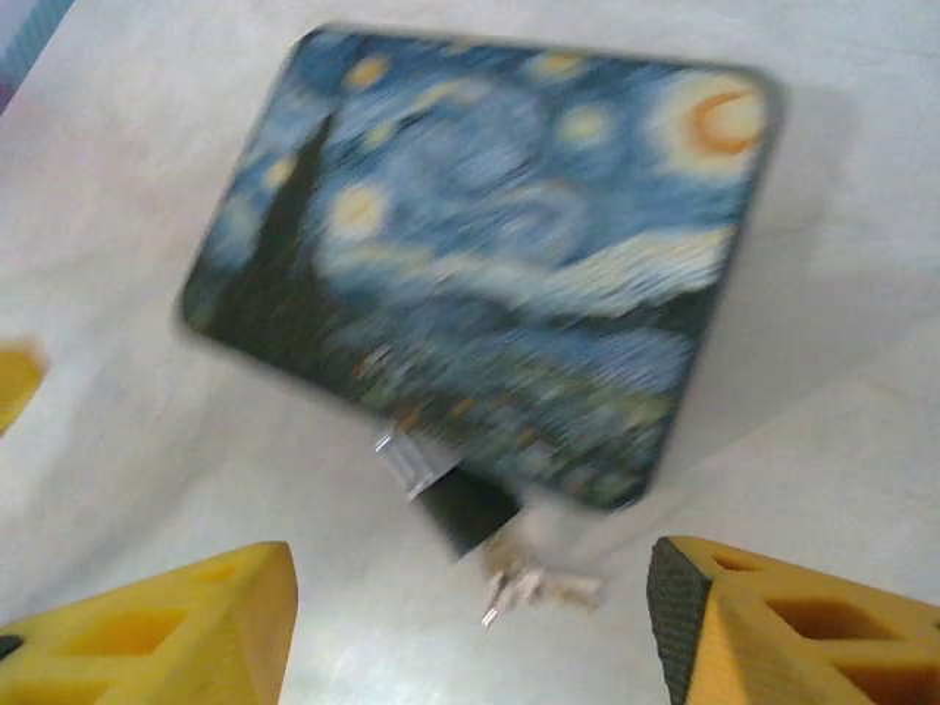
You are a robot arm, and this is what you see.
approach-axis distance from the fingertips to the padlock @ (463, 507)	10.3 cm
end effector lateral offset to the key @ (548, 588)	Right by 3.0 cm
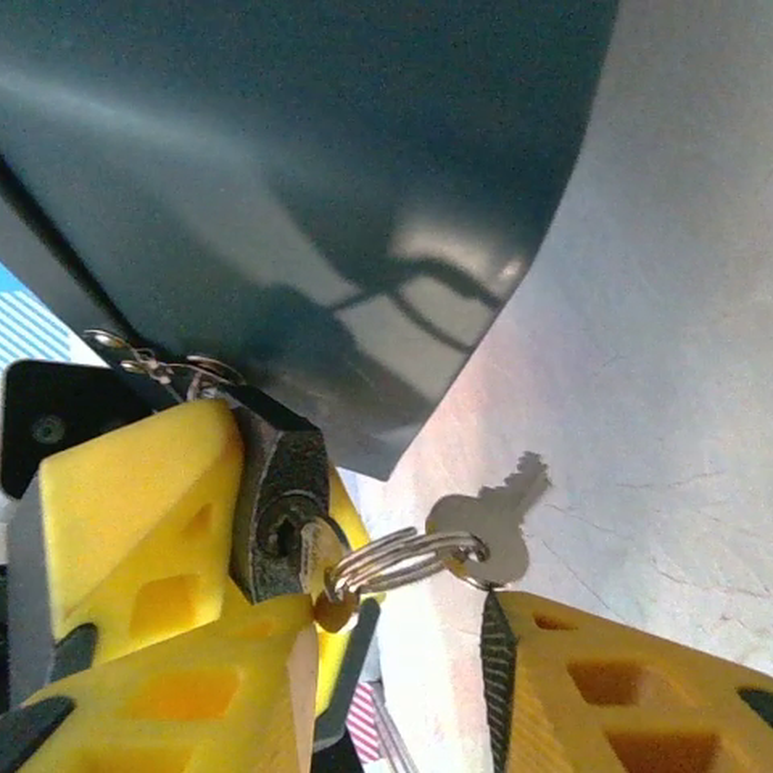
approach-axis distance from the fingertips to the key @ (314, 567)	1.2 cm
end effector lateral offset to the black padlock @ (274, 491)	Left by 2.0 cm
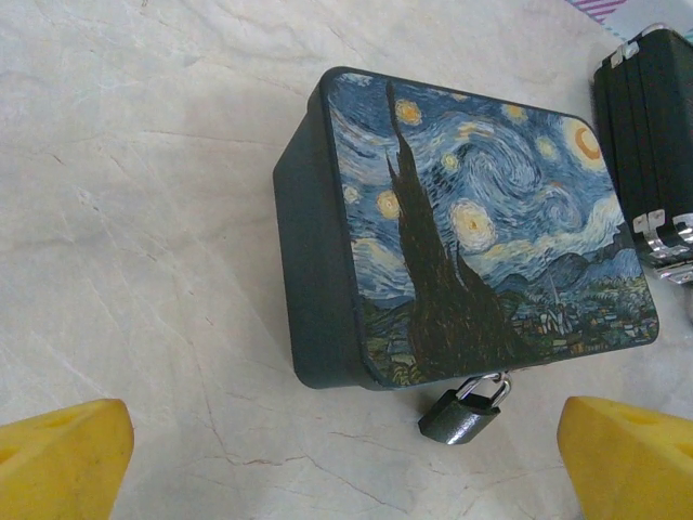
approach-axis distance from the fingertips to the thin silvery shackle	8.6 cm
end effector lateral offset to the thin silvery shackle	Right by 6.0 cm
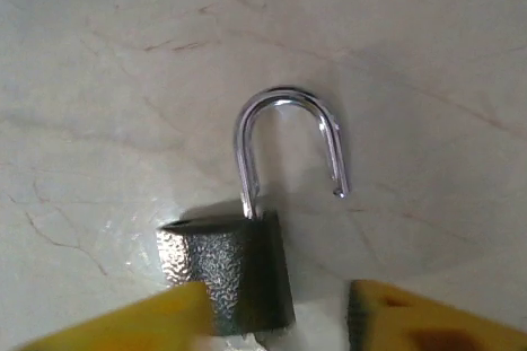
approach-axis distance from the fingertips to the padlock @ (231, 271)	1.4 cm
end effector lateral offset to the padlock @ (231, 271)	Left by 1.2 cm
